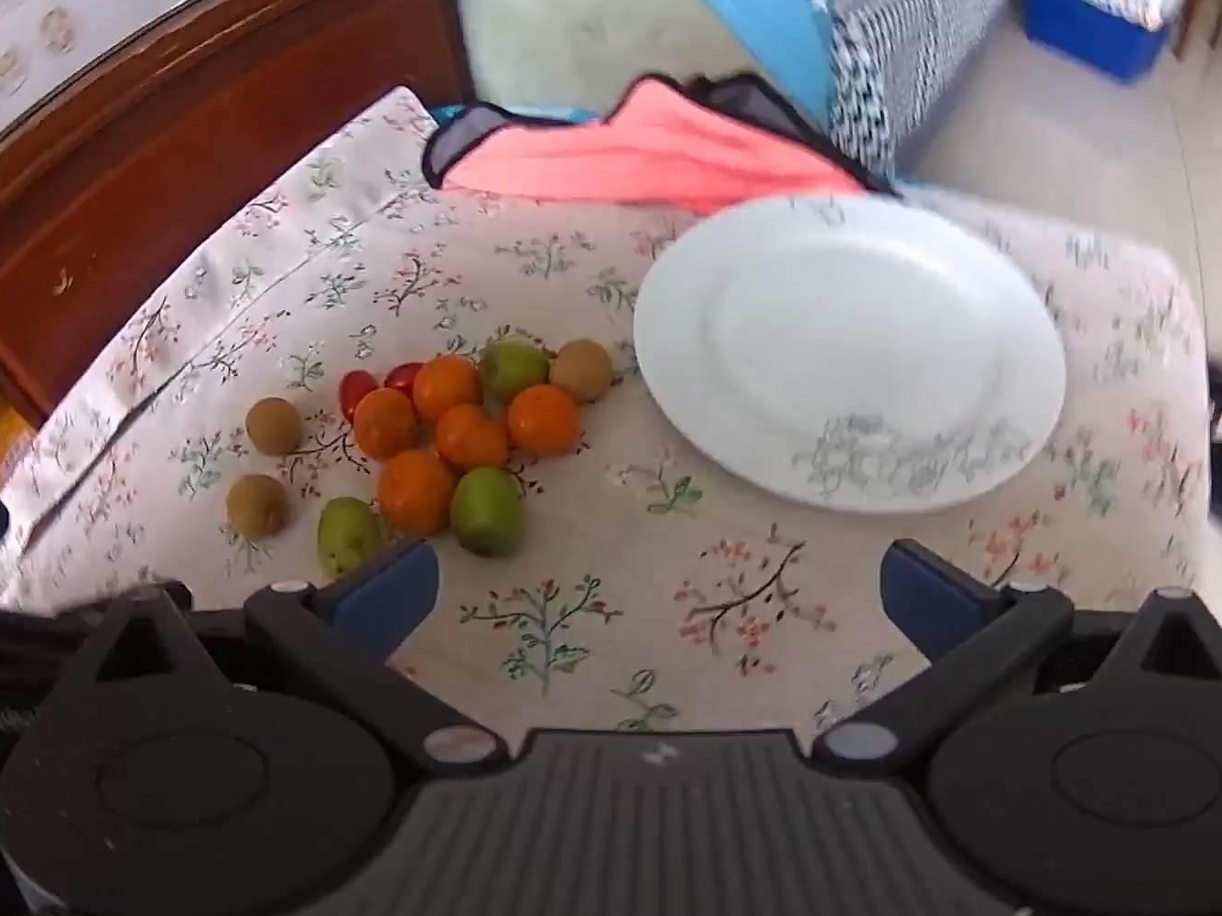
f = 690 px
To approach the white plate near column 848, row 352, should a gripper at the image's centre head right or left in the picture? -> right
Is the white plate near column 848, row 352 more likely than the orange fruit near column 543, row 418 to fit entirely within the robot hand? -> no
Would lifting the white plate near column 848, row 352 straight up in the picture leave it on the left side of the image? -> no
